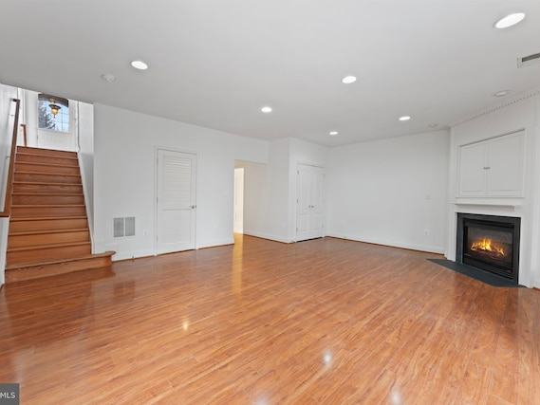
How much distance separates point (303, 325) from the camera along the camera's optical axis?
236 centimetres

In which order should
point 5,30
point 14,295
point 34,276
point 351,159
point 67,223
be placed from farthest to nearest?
point 351,159, point 67,223, point 34,276, point 14,295, point 5,30

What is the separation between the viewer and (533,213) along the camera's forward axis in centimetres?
363

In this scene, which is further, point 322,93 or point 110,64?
point 322,93

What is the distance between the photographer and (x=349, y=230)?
708cm

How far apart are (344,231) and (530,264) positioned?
152 inches

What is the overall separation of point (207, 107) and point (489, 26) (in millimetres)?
3502

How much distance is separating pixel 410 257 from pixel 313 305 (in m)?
3.35

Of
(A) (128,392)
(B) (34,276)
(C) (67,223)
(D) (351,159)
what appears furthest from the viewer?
(D) (351,159)

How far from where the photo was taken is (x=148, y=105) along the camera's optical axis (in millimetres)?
4089

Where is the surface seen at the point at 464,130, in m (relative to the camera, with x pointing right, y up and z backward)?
(3.49, 1.30, -4.71)

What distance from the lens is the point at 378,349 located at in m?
2.05

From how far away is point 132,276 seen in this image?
3.54m

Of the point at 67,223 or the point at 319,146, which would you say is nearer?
the point at 67,223

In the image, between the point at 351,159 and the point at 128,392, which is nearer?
the point at 128,392

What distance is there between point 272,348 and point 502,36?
337 cm

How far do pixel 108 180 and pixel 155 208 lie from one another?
3.06 feet

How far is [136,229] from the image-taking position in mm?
4514

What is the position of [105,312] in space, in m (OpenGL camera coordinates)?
(-1.67, -1.12, -2.45)

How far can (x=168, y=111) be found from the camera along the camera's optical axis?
4.37m

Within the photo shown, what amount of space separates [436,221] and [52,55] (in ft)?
23.0

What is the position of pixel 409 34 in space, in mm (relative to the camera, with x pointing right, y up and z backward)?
(1229, 1491, -2292)

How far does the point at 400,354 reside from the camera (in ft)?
6.59
